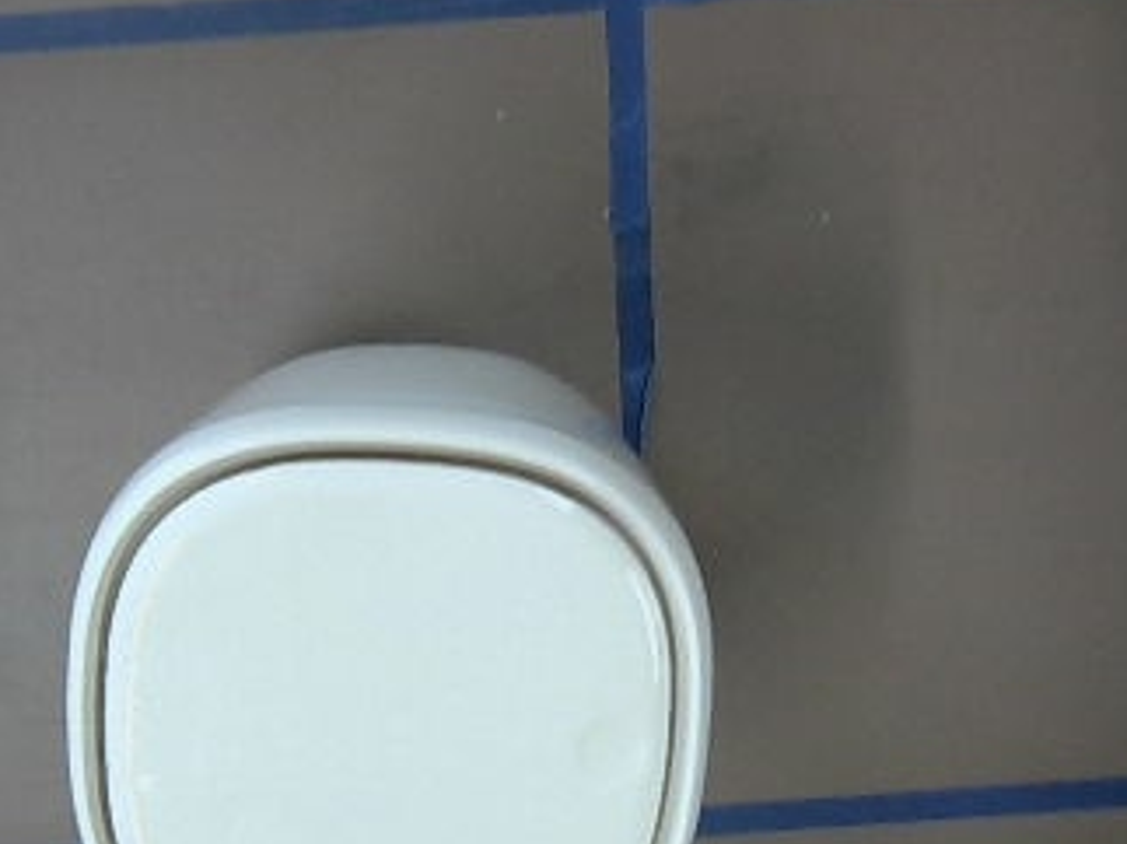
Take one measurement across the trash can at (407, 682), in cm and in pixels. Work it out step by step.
Real size ≈ 12.9 cm
Endpoints: (68, 682), (712, 682)
Size in pixels = 712 - 68 = 644 px
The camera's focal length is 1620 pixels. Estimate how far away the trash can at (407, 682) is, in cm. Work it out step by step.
Distance = focal length · real size / size in pixels = 1620 · 12.9 / 644 = 32.5 cm
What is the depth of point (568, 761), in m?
0.328
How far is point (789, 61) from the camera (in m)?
0.424
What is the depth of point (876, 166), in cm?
43.1
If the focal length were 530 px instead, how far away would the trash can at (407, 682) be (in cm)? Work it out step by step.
Distance = focal length · real size / size in pixels = 530 · 12.9 / 644 = 10.6 cm
